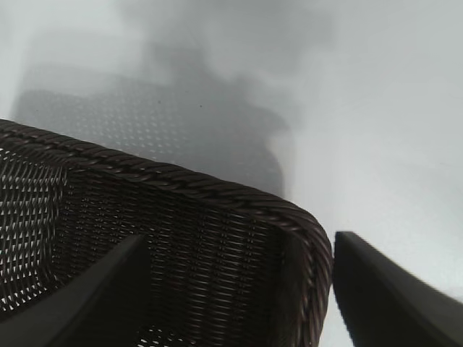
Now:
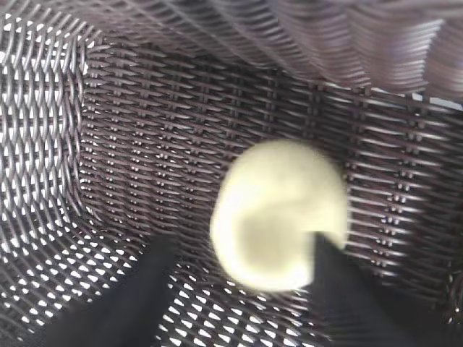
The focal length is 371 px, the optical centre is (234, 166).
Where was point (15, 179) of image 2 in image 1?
[10, 256]
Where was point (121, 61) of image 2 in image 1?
[91, 180]
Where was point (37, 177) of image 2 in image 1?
[24, 254]
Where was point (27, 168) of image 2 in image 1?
[18, 248]
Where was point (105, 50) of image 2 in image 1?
[81, 172]
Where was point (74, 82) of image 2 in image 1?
[57, 191]
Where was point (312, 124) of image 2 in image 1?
[203, 224]
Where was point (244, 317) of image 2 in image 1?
[160, 346]
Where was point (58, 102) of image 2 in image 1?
[45, 204]
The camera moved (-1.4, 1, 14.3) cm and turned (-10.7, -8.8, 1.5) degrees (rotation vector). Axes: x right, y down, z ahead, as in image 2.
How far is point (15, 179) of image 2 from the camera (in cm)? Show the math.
Match in image 1: (10, 256)
Lens distortion: small
Without the rotation = (10, 256) rotated by (10.7, 8.8, -1.5) degrees = (88, 186)
Parallax in x = 88 - 15 = 73 px
Pixels from centre = 88 - 234 = -146 px
Depth = (focal length * move right - pixels from centre * move ahead) / parallax = (371 * (-1.4) - (-146) * 14.3) / 73 = (-519.4 - (-2087.8)) / 73 = 1568.4 / 73 = 21.5 cm
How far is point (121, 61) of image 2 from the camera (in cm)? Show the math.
Match in image 1: (91, 180)
Lens distortion: small
Without the rotation = (91, 180) rotated by (10.7, 8.8, -1.5) degrees = (152, 114)
Parallax in y = 114 - 61 = 53 px
Pixels from centre = 114 - 166 = -52 px
Depth = (focal length * move down - pixels from centre * move ahead) / parallax = (371 * 1 - (-52) * 14.3) / 53 = (371 - (-743.6)) / 53 = 1114.6 / 53 = 21.0 cm
